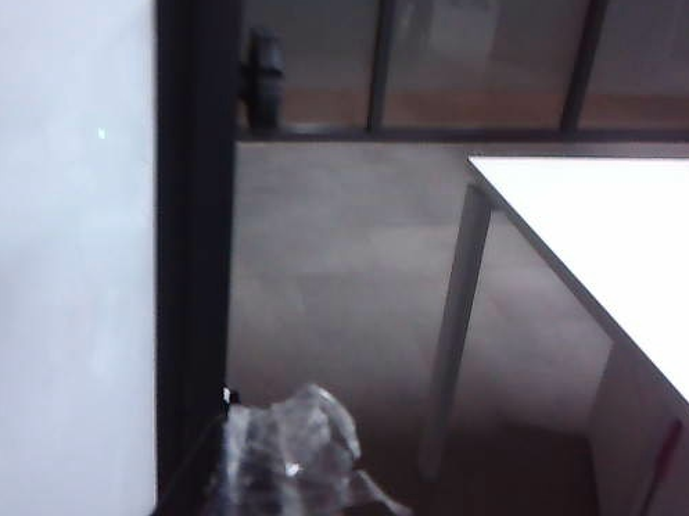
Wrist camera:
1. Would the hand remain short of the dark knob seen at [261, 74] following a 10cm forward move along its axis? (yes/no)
yes
